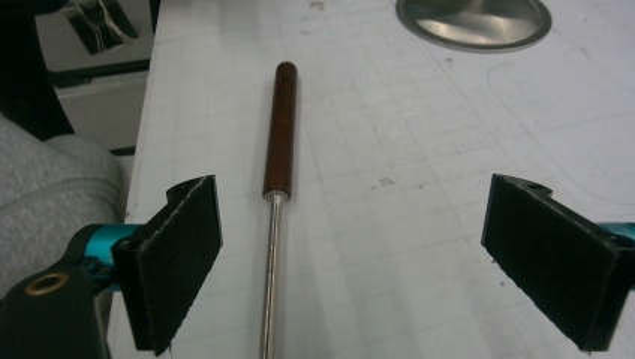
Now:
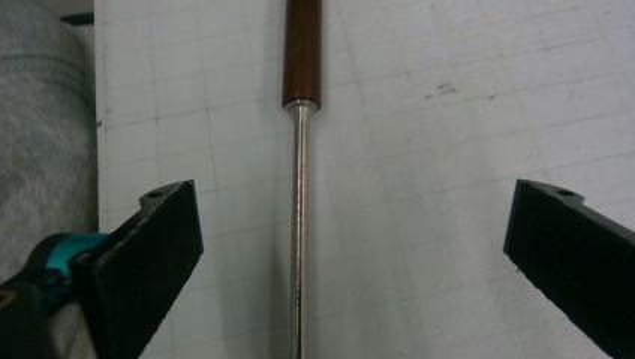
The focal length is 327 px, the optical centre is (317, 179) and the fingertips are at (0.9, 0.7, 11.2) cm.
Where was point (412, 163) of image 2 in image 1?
[362, 235]
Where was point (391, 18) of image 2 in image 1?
[345, 138]
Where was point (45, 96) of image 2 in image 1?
[90, 207]
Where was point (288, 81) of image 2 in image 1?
[267, 179]
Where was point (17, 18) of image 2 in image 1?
[81, 153]
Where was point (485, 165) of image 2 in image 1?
[419, 234]
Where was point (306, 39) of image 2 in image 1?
[281, 151]
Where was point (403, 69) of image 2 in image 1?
[354, 169]
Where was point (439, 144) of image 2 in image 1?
[382, 220]
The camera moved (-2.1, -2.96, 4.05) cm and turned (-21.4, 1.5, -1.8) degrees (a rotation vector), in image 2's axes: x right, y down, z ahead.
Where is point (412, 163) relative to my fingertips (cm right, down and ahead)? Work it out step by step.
Match in image 1: (362, 235)
Lens distortion: small
With the camera's turn undone = (362, 235) rotated by (21.4, -1.5, 1.8) degrees = (354, 113)
Parallax in x = 354 − 412 = -58 px
Pixels from centre = 354 − 317 = 37 px
Depth = (focal length × move right − pixels from centre × move ahead) / parallax = (327 × (-2.1) − 37 × 4.05) / (-58) = (-686.7 − 149.85) / (-58) = -836.55 / (-58) = 14.4 cm
Right of the camera = (x − centre x) × depth / focal length = (412 − 317) × 14.4 / 327 = 4.2 cm
Down from the camera = (y − centre y) × depth / focal length = (163 − 179) × 14.4 / 327 = -0.7 cm
Offset = (right, down, depth) − fingertips = (4.2, -0.7, 14.4) − (0.9, 0.7, 11.2) = (3.3, -1.4, 3.2) cm
Would the fingertips close on that exact spot? no
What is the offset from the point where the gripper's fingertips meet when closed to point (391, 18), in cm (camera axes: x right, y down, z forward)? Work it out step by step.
Match in image 1: (345, 138)
Lens distortion: small
With the camera's turn undone = (345, 138) rotated by (21.4, -1.5, 1.8) degrees = (343, 2)
Parallax in x = 343 − 391 = -48 px
Pixels from centre = 343 − 317 = 26 px
Depth = (focal length × move right − pixels from centre × move ahead) / parallax = (327 × (-2.1) − 26 × 4.05) / (-48) = (-686.7 − 105.3) / (-48) = -792 / (-48) = 16.5 cm
Right of the camera = (x − centre x) × depth / focal length = (391 − 317) × 16.5 / 327 = 3.7 cm
Down from the camera = (y − centre y) × depth / focal length = (18 − 179) × 16.5 / 327 = -8.1 cm
Offset = (right, down, depth) − fingertips = (3.7, -8.1, 16.5) − (0.9, 0.7, 11.2) = (2.8, -8.8, 5.3) cm
Would the fingertips close on that exact spot? no
